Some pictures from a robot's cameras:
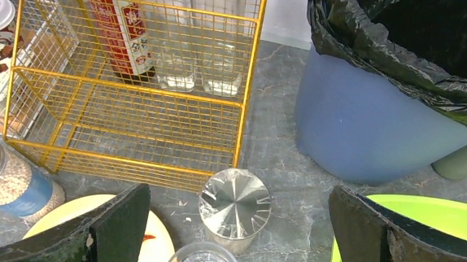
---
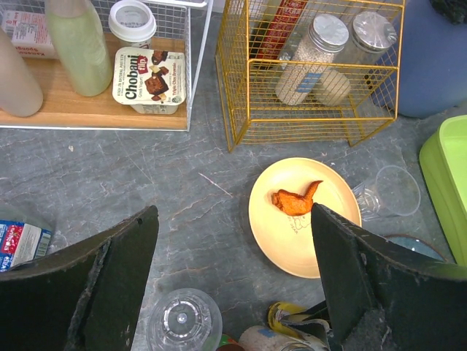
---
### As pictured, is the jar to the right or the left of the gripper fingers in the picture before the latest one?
left

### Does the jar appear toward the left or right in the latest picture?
right

